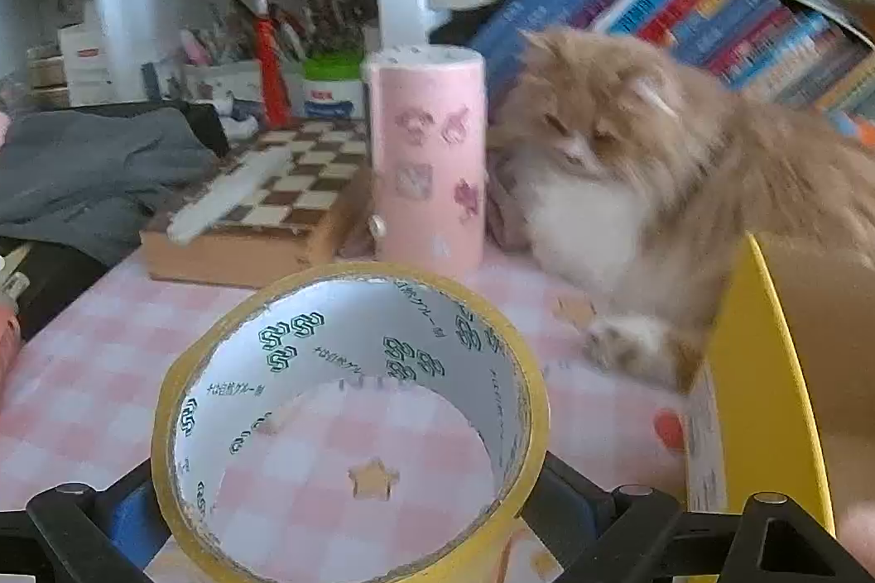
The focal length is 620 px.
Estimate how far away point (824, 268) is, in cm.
21.8
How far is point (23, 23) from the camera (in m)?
0.96
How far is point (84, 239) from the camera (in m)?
0.51
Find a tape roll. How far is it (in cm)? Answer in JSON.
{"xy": [346, 321], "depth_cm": 14.2}
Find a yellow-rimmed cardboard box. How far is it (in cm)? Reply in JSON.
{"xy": [848, 384], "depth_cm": 24.8}
